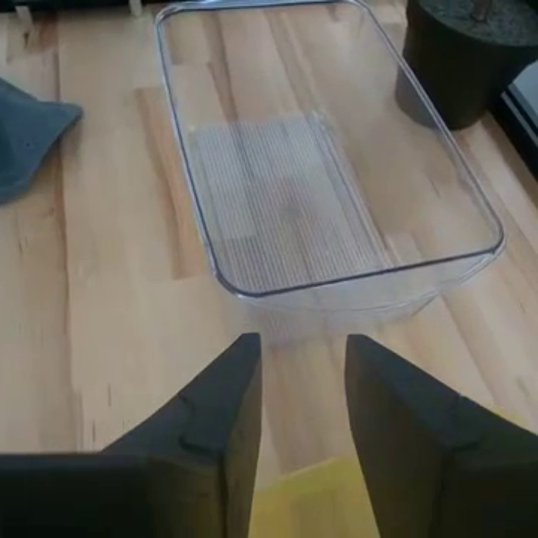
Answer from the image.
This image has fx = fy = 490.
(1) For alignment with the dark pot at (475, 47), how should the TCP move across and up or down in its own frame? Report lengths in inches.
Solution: 5.6 inches right, 3.4 inches up
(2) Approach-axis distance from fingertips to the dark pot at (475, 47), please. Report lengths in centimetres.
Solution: 29.4 centimetres
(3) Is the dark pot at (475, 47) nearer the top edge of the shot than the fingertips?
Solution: yes
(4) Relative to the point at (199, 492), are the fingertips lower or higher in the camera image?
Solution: higher
